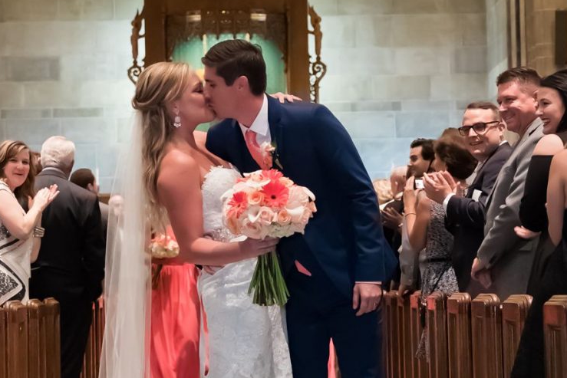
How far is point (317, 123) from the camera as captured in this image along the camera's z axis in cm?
440

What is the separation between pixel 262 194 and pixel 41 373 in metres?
2.74

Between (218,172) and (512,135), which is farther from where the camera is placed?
(512,135)

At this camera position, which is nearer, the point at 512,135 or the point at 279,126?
the point at 279,126

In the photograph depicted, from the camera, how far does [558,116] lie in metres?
5.18

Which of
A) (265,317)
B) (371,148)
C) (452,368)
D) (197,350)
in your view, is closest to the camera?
(265,317)

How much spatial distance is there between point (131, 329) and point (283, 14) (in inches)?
408

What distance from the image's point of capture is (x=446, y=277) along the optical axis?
7249 millimetres

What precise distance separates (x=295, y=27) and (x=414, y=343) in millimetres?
8059

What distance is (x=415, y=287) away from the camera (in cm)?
838

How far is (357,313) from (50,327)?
2713 mm

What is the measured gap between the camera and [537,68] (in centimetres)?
1298

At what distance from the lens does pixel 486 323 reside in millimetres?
4874

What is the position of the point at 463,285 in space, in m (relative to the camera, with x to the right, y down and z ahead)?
(0.92, 0.50, 6.65)

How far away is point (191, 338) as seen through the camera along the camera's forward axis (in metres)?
9.35

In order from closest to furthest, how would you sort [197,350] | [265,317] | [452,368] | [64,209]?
[265,317] → [452,368] → [64,209] → [197,350]

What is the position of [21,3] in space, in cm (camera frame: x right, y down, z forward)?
(-318, -226, 1570)

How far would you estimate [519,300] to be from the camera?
14.1ft

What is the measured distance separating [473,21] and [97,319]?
855cm

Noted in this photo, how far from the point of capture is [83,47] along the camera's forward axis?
15.7 m

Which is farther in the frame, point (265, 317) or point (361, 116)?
point (361, 116)

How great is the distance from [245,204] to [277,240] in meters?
0.29

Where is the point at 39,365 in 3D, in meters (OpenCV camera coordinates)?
(-1.21, 0.87, 6.31)
